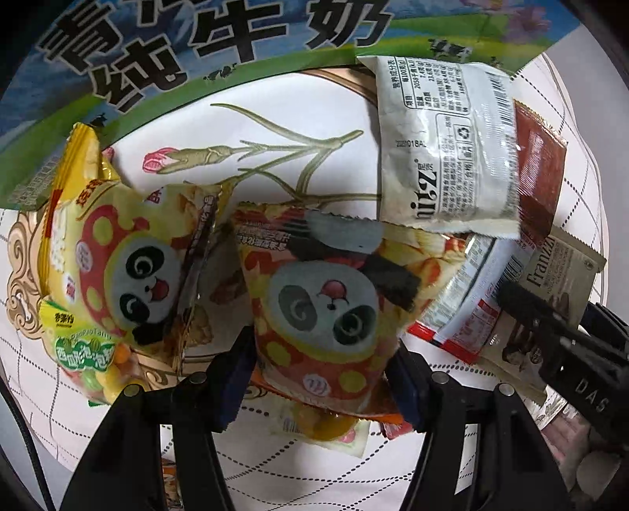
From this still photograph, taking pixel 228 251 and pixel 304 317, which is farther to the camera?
pixel 228 251

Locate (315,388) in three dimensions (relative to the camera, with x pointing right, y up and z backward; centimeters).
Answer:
(0.0, -4.5, -8.0)

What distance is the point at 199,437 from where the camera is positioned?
0.148 ft

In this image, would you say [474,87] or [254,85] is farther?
[254,85]

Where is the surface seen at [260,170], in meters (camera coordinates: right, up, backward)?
(-0.027, 0.047, -0.113)

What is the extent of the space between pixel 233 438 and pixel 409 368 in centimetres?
12.6

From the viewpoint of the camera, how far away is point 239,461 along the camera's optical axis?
12.6 cm

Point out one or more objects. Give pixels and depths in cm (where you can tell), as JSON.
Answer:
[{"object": "blue-and-green milk carton box", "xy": [197, 51]}, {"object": "brown packet", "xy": [541, 165]}, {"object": "white packet", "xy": [444, 146]}, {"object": "red-and-yellow panda snack packet", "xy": [326, 303], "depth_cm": 7.2}]

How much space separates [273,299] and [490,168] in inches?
4.66

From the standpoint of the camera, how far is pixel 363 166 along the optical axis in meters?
0.115

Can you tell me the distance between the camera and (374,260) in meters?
0.069

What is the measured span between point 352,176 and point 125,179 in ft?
0.440

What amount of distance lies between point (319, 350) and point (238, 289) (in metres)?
0.057

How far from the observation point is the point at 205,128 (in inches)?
4.25

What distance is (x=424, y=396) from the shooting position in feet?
0.208

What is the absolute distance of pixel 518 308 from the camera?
98mm

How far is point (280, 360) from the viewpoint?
0.081 m
